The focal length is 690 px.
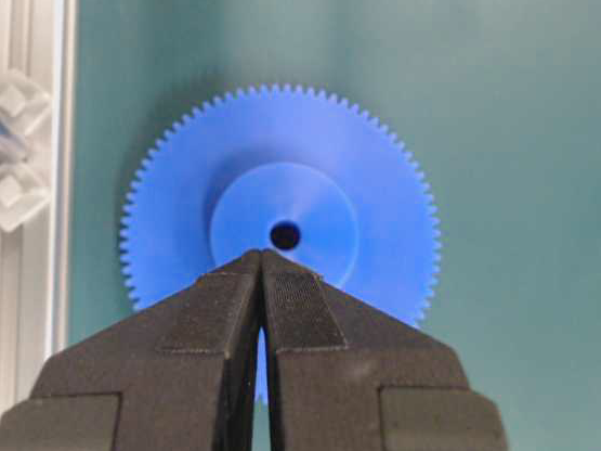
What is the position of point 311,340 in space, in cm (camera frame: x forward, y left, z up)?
(10.2, -0.2, -1.7)

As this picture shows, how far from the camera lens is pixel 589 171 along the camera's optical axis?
299mm

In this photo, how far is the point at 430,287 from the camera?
0.283 metres

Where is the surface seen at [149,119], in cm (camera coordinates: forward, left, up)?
(28.3, 6.2, 4.4)

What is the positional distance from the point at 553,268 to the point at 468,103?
0.257ft

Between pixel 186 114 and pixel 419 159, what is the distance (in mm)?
99

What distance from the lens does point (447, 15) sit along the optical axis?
305 millimetres

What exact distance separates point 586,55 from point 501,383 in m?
0.149

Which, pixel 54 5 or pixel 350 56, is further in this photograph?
pixel 350 56

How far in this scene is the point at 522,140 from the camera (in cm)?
29.9

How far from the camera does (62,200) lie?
0.262 meters

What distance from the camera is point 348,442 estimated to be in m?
0.082

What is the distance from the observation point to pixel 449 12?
306mm

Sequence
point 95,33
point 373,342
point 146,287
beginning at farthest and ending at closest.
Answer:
point 95,33
point 146,287
point 373,342

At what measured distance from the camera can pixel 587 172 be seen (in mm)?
299

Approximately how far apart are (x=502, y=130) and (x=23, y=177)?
19.5 cm

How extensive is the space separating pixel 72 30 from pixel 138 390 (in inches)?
9.04

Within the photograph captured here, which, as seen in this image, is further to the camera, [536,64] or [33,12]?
[536,64]

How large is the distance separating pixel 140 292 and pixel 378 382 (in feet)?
0.598

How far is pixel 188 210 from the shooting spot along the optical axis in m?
0.264

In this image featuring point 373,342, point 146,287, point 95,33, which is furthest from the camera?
point 95,33

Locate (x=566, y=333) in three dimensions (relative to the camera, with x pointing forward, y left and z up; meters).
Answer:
(0.286, -0.110, -0.044)
